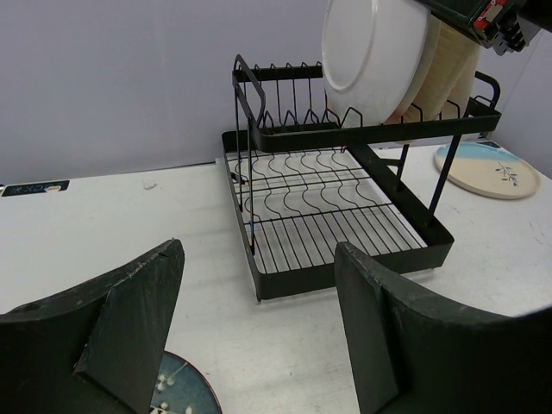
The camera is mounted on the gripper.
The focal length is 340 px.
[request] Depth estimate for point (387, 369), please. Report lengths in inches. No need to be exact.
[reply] 3 in
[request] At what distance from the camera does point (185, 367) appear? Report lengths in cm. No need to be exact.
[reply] 37 cm
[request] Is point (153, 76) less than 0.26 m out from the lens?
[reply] No
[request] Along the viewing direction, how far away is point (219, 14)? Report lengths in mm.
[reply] 577 mm
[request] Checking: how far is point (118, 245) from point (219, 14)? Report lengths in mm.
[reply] 423 mm
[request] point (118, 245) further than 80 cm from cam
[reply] No
